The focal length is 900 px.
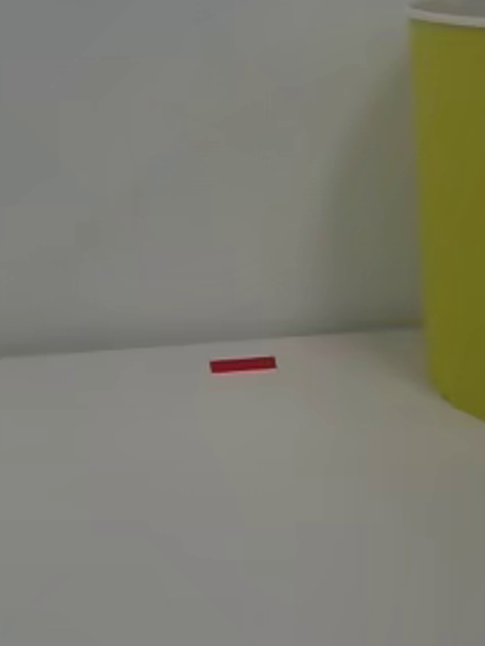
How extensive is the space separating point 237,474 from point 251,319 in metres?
0.193

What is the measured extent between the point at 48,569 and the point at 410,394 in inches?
10.13

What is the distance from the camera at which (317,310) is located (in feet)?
2.173

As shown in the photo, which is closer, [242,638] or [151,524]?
[242,638]

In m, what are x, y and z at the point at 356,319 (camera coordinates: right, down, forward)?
(0.085, -0.002, 0.668)

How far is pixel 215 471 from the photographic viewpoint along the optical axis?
0.494 meters

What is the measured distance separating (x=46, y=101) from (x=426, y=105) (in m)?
0.249

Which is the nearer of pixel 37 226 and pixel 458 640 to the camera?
pixel 458 640

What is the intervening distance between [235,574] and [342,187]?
313 mm

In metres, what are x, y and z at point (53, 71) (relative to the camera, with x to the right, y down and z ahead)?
(-0.120, -0.158, 0.582)

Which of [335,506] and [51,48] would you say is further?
[51,48]

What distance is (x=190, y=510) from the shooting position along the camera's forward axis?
1.503ft

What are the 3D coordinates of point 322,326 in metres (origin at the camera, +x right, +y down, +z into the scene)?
(0.059, 0.003, 0.667)

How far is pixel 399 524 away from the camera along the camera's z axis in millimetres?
437

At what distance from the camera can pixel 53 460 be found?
20.14 inches

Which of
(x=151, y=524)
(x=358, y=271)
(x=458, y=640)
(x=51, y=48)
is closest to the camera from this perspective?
(x=458, y=640)

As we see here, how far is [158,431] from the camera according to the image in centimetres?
53.8

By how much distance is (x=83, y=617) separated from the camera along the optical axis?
38.3 cm

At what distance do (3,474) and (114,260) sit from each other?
7.58 inches

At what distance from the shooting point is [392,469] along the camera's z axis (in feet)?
1.589

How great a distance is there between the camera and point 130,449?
0.519m

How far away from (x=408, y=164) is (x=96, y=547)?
0.344m

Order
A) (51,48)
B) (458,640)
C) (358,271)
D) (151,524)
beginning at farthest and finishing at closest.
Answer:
(358,271), (51,48), (151,524), (458,640)
